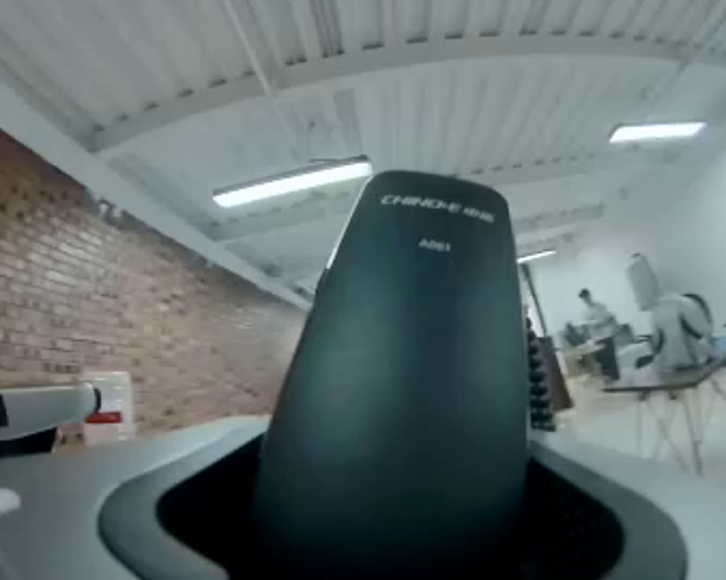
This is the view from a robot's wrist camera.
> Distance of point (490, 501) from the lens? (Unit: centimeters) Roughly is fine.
I'd say 7 centimeters.
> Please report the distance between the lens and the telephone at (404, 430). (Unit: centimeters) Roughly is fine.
Roughly 8 centimeters from the viewpoint.
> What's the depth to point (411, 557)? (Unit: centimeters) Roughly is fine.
The depth is 7 centimeters.
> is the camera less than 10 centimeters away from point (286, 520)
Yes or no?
yes
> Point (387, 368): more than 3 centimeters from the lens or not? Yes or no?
yes
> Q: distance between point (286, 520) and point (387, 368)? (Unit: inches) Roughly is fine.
My estimate is 2 inches.
